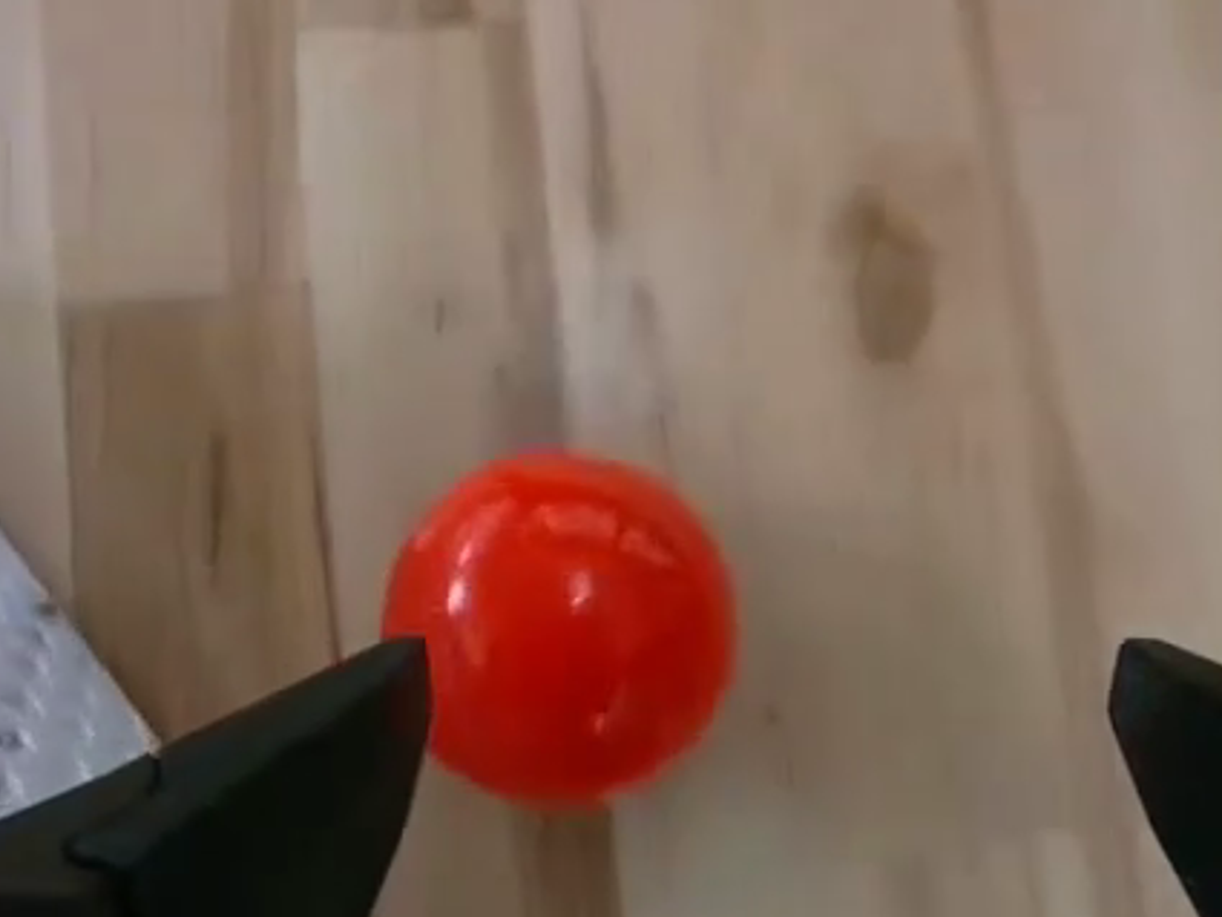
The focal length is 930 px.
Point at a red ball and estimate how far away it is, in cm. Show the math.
Pixel: (559, 584)
Opposite edges: (500, 465), (628, 785)
Size in the image = sqrt((628 - 500)^2 + (785 - 465)^2) = 345 px
Real size: about 5.2 cm
Depth = focal length * real size / size in the image = 930 * 5.2 / 345 = 14.0 cm
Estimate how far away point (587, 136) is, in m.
0.180
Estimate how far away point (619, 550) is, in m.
0.135
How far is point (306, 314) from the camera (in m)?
0.170
